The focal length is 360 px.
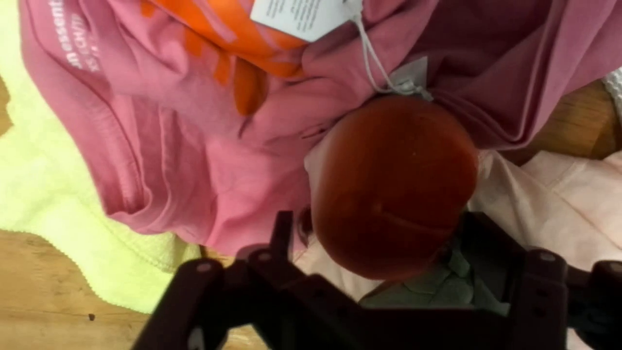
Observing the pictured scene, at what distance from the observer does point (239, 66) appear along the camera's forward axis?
5.92 inches

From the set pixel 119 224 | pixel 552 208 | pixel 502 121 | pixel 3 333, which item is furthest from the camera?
pixel 3 333

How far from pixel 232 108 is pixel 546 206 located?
16.5cm

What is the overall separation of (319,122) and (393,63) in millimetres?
40

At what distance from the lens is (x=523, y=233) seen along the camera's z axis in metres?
0.185

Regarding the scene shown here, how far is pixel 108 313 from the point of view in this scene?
259 millimetres

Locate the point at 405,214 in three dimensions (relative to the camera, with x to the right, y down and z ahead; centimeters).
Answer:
(3.5, 1.4, 13.6)

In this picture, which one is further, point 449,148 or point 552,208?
point 552,208

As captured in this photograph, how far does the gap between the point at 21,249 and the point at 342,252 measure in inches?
9.29

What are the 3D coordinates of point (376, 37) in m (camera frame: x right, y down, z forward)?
(0.025, -0.055, 0.140)

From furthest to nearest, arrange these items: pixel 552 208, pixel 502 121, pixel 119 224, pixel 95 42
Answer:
pixel 119 224
pixel 552 208
pixel 502 121
pixel 95 42

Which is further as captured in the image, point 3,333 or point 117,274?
point 3,333

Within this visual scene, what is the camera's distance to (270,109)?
0.157 meters

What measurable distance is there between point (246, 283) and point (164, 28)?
0.323ft

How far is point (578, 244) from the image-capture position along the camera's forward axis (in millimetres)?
183

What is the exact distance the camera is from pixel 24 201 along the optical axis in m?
0.217

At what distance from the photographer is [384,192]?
13.4cm

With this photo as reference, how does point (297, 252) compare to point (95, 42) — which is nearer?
point (95, 42)

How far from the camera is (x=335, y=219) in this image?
0.140m

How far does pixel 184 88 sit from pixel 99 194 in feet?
0.220

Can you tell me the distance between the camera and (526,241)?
0.185 metres

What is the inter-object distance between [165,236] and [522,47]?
21.7 cm

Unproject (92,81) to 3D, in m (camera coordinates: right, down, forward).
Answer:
(-0.089, -0.039, 0.144)
